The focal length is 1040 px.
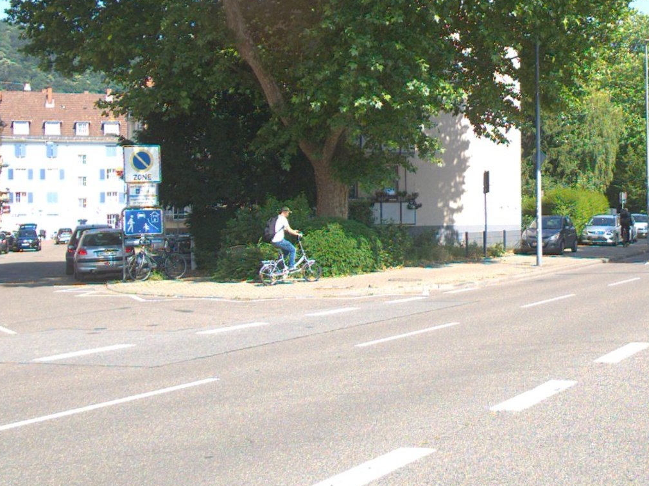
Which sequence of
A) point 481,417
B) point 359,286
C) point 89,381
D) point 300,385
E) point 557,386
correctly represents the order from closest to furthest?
point 481,417 → point 557,386 → point 300,385 → point 89,381 → point 359,286

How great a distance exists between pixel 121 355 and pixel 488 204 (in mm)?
32382

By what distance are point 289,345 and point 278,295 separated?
10.3 metres

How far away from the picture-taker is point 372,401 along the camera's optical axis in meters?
8.66

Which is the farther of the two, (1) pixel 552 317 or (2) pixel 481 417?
(1) pixel 552 317

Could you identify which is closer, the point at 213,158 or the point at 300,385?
the point at 300,385

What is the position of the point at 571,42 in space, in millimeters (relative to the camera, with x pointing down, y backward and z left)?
(-6023, -31870, -7758)

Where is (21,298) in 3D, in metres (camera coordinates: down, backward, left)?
(1.17, -24.25, 6.75)

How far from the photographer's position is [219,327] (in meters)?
16.1

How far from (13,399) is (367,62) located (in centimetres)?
1607

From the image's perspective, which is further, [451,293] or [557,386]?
[451,293]

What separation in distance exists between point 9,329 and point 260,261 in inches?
431

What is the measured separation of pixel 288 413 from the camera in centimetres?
834

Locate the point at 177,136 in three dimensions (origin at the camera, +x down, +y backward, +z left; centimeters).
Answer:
(-326, -3386, 467)

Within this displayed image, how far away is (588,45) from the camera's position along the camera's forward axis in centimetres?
3261

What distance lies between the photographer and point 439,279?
25.9 meters

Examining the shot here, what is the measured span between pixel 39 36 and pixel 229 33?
32.7 ft

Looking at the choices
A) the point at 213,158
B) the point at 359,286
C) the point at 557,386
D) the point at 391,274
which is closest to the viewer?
the point at 557,386

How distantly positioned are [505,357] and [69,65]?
2682 centimetres

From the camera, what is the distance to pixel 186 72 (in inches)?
1202

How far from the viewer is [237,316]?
18.0 meters

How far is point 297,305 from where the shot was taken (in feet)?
65.7

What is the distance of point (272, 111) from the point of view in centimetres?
3561
